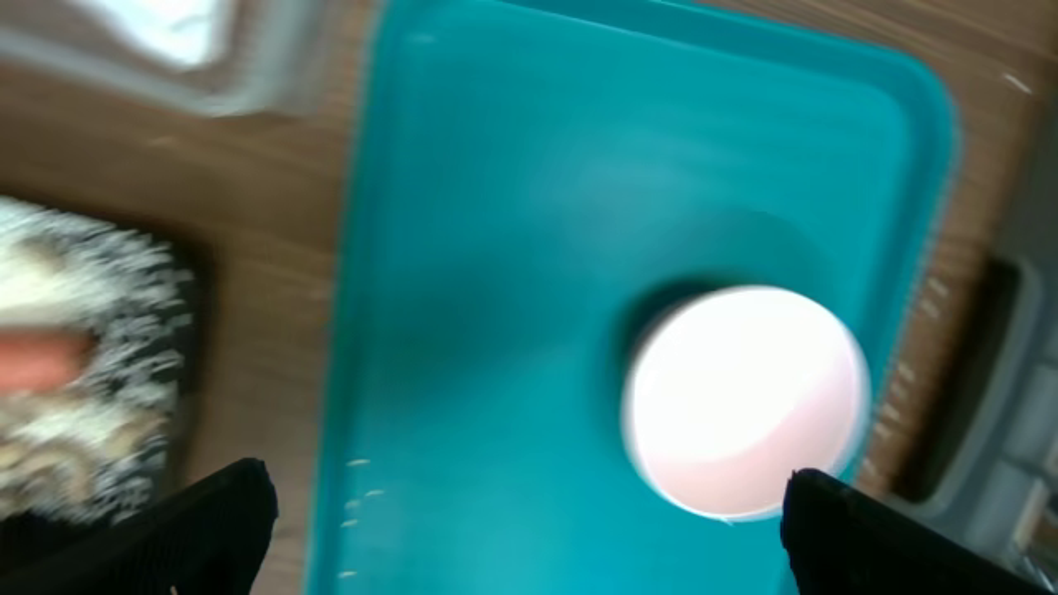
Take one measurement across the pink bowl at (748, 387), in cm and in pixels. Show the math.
Real size ≈ 12.4 cm
Edge pixels: (639, 468), (847, 330)
Size in the image = √((847 − 639)² + (468 − 330)²) = 250 px
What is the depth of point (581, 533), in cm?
32.1
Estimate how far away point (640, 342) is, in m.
0.30
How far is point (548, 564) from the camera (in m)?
0.32
